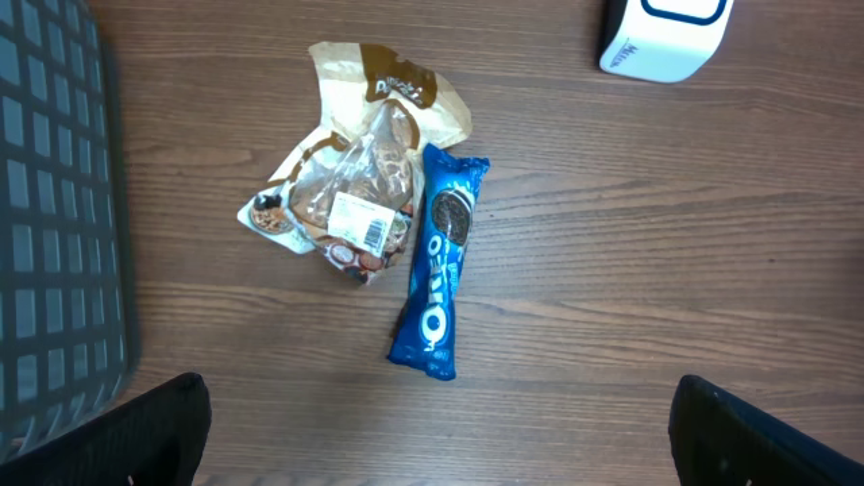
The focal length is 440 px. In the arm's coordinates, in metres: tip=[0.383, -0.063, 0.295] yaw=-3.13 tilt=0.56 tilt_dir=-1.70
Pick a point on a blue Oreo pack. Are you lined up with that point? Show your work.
Blue Oreo pack: at (424, 343)
Spot straight below the gripper: (401, 312)
Gap right in the picture: about 0.019 m
Gap up in the picture: about -0.022 m
Picture right, in the arm's axes = (cos(yaw), sin(yaw)) = (cos(-3.13), sin(-3.13)) = (-1.000, -0.012)
Picture up, in the arm's axes = (-sin(yaw), cos(yaw)) = (0.012, -1.000)
Move = gap right * picture right + gap up * picture up = 0.019 * (-1.000, -0.012) + (-0.022) * (0.012, -1.000) = (-0.019, 0.022) m
New position = tip + move = (0.383, -0.063) + (-0.019, 0.022) = (0.364, -0.041) m
Distance to move = sqrt((-0.019)^2 + 0.022^2) = 0.029 m
Lined up (within 0.02 m)? 0.029 >= 0.02, so no
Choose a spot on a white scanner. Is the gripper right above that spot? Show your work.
White scanner: at (664, 33)
Spot straight below the gripper: (401, 312)
Gap right in the picture: about 0.217 m
Gap up in the picture: about 0.241 m
Picture right, in the arm's axes = (cos(yaw), sin(yaw)) = (cos(-3.13), sin(-3.13)) = (-1.000, -0.012)
Picture up, in the arm's axes = (-sin(yaw), cos(yaw)) = (0.012, -1.000)
Move = gap right * picture right + gap up * picture up = 0.217 * (-1.000, -0.012) + 0.241 * (0.012, -1.000) = (-0.214, -0.244) m
New position = tip + move = (0.383, -0.063) + (-0.214, -0.244) = (0.169, -0.307) m
Distance to move = sqrt((-0.214)^2 + (-0.244)^2) = 0.325 m
Lined up (within 0.02 m)? 0.325 >= 0.02, so no
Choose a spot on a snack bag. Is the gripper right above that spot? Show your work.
Snack bag: at (338, 201)
Spot straight below the gripper: (401, 312)
Gap right in the picture: about -0.053 m
Gap up in the picture: about 0.090 m
Picture right, in the arm's axes = (cos(yaw), sin(yaw)) = (cos(-3.13), sin(-3.13)) = (-1.000, -0.012)
Picture up, in the arm's axes = (-sin(yaw), cos(yaw)) = (0.012, -1.000)
Move = gap right * picture right + gap up * picture up = -0.053 * (-1.000, -0.012) + 0.090 * (0.012, -1.000) = (0.054, -0.089) m
New position = tip + move = (0.383, -0.063) + (0.054, -0.089) = (0.437, -0.152) m
Distance to move = sqrt(0.054^2 + (-0.089)^2) = 0.104 m
Lined up (within 0.02 m)? 0.104 >= 0.02, so no
